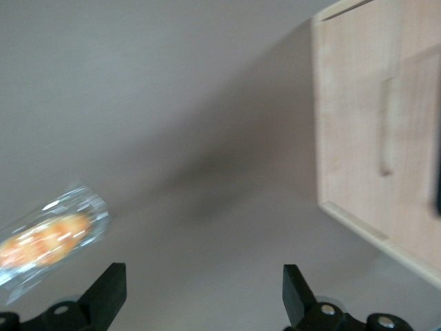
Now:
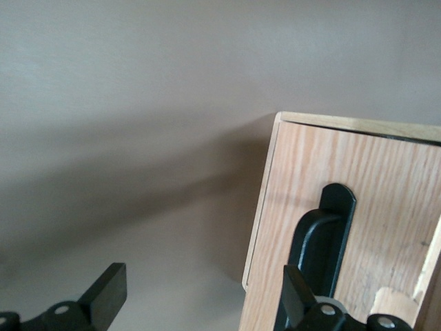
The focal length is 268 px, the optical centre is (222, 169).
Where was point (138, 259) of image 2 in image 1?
[210, 188]
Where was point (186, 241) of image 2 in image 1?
[251, 167]
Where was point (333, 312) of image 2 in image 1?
on the gripper
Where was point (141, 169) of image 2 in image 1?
[192, 105]
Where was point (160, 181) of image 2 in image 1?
[212, 113]
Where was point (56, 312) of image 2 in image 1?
on the gripper
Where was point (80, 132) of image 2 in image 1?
[134, 83]
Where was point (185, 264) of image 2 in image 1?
[255, 189]
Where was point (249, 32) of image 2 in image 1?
out of view
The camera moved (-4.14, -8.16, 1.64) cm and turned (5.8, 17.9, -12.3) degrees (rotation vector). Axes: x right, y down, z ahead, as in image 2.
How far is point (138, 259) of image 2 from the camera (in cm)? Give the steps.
Match in image 1: (210, 188)
Lens distortion: small
Without the rotation = (210, 188) rotated by (-5.8, -17.9, 12.3) degrees = (115, 205)
Parallax in y = 205 - 259 = -54 px
Pixels from centre = 205 - 169 = 36 px
Depth = (focal length * move down - pixels from centre * move ahead) / parallax = (268 * (-8.16) - 36 * 1.64) / (-54) = (-2186.88 - 59.04) / (-54) = -2245.92 / (-54) = 41.6 cm
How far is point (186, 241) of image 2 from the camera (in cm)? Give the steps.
Match in image 1: (251, 167)
Lens distortion: small
Without the rotation = (251, 167) rotated by (-5.8, -17.9, 12.3) degrees = (164, 192)
Parallax in y = 192 - 241 = -49 px
Pixels from centre = 192 - 169 = 23 px
Depth = (focal length * move down - pixels from centre * move ahead) / parallax = (268 * (-8.16) - 23 * 1.64) / (-49) = (-2186.88 - 37.72) / (-49) = -2224.6 / (-49) = 45.4 cm
